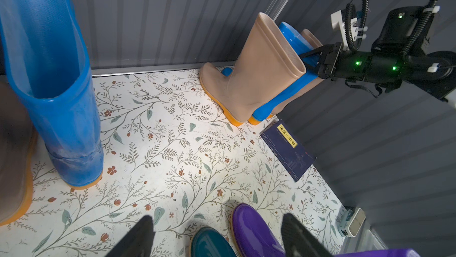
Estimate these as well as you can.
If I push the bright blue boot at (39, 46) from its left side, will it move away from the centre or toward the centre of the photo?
toward the centre
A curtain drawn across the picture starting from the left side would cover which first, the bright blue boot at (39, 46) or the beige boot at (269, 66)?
the bright blue boot
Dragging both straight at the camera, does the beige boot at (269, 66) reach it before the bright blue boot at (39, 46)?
no
